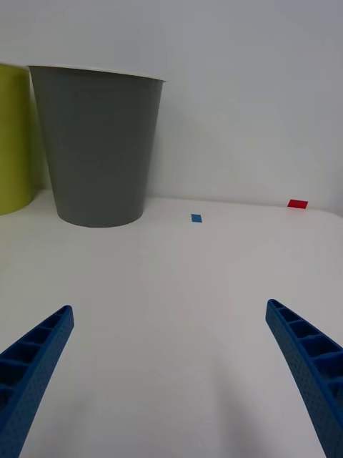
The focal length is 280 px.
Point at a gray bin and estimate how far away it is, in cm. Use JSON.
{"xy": [99, 142], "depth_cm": 40.0}
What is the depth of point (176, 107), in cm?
54.8
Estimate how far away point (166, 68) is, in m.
0.515
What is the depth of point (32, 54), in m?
0.500
